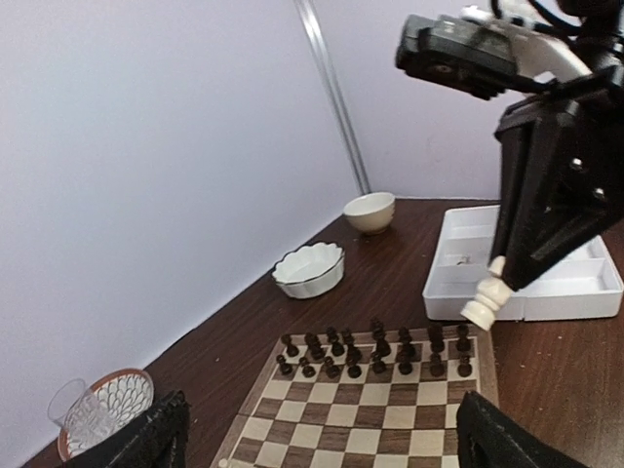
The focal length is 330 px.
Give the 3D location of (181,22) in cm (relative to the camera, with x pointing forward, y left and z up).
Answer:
(55.6, 30.2, 47.8)

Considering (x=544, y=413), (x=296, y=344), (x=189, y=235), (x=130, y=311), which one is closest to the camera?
(x=544, y=413)

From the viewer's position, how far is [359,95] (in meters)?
0.838

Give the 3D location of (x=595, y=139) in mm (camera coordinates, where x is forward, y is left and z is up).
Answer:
(110, -127, 48)

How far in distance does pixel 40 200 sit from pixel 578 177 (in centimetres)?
67.0

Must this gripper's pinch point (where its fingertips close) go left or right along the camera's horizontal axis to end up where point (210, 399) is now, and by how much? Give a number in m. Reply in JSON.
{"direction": "left", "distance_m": 0.161}

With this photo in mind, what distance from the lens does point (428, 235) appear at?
0.636 m

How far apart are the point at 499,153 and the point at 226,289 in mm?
690

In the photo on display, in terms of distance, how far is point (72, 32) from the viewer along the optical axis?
40.3cm

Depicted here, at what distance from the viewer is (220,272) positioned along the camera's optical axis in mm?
678

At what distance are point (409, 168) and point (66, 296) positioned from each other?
854 millimetres

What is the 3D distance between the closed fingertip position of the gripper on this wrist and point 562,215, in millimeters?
149

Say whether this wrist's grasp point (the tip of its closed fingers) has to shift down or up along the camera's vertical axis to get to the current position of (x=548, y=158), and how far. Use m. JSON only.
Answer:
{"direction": "up", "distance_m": 0.091}

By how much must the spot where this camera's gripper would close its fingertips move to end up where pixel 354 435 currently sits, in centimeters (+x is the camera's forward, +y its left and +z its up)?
(19.0, -3.1, -13.4)

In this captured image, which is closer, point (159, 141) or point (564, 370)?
point (564, 370)

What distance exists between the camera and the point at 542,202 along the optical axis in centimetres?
12.4

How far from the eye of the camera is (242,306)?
624 mm

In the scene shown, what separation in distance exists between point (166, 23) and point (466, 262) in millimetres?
751

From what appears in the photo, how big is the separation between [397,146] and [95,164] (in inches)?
28.50

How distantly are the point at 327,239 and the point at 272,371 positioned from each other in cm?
42.3

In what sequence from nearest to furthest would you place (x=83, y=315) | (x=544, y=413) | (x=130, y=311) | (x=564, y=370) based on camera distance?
(x=544, y=413)
(x=564, y=370)
(x=83, y=315)
(x=130, y=311)

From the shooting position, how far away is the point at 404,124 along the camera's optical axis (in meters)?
0.798

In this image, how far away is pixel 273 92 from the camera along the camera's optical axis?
742mm

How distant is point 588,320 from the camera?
309mm

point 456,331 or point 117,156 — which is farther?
point 117,156

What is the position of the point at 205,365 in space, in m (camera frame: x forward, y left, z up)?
(0.492, 0.191, -0.199)

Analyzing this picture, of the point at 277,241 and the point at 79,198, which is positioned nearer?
the point at 79,198
